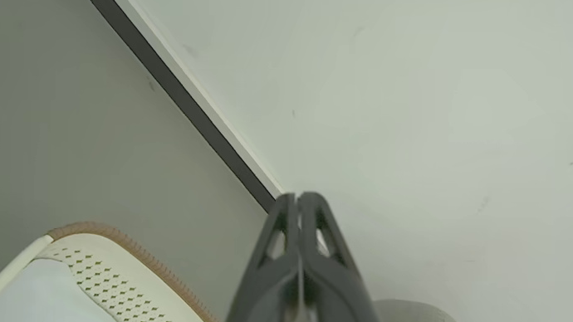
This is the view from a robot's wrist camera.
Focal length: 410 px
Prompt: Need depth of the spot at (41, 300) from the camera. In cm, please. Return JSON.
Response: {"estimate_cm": 41.4}

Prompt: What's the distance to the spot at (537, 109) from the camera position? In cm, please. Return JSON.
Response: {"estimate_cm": 68.9}

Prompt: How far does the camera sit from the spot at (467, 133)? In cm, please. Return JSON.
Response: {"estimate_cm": 74.1}

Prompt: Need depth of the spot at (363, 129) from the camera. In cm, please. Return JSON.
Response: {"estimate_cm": 77.9}

